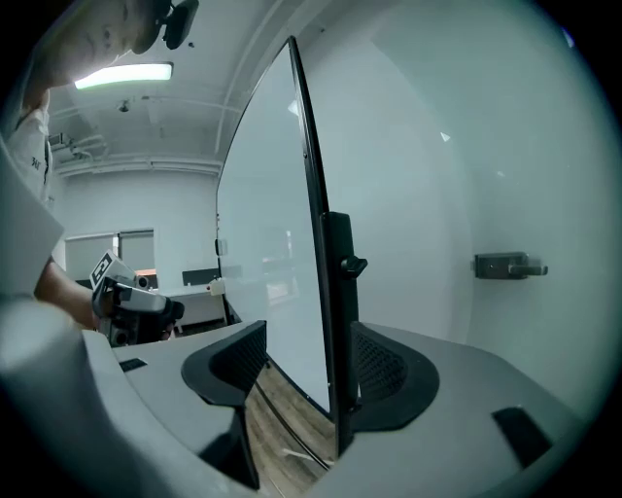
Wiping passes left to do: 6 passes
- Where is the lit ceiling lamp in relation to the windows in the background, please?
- Above the windows
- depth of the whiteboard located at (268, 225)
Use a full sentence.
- From the lens, the whiteboard located at (268, 225) is about 0.30 m away.
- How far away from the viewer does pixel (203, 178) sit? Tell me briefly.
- The photo places pixel (203, 178) at a depth of 2.37 m.
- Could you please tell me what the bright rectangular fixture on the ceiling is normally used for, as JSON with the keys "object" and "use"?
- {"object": "ceiling light", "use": "lighting the room"}
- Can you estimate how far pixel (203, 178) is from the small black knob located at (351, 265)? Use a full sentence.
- The segment joining the small black knob located at (351, 265) and pixel (203, 178) has a length of 3.40 m.
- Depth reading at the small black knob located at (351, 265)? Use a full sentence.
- In this image, the depth of the small black knob located at (351, 265) is roughly 0.14 m.
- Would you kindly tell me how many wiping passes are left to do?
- There are 6 passes left to do.
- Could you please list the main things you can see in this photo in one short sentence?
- I can see a person, a black-framed white panel, a black knob, two black gripper fingers, a ceiling light and a wood-look floor.
